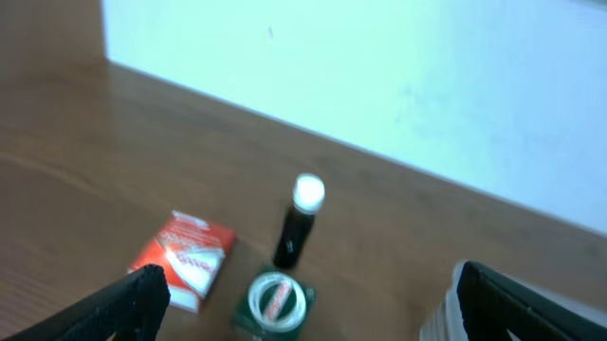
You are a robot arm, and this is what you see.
Is the small dark bottle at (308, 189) within 4 cm of the gripper's line of approach? True or false?
Answer:
false
Does the hand have to go higher or lower in its camera image to point at the green box at (270, 315)?
Answer:
down
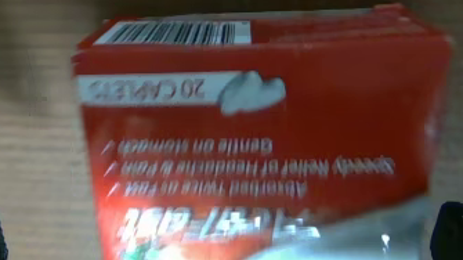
Does the hand have to go higher or lower in its camera image to point at the red Panadol box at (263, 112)?
Answer:
up
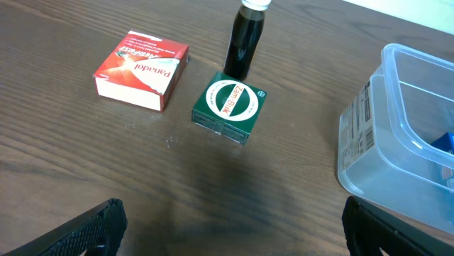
Does the hand have to go higher or lower in its camera image to point at the small dark bottle?
Answer:
up
